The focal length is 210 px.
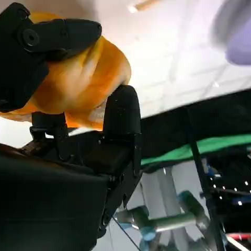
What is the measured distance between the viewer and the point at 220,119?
0.679 m

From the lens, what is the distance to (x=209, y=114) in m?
0.682

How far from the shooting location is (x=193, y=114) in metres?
0.687

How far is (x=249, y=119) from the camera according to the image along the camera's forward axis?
2.195ft

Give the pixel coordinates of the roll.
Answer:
[75,84]
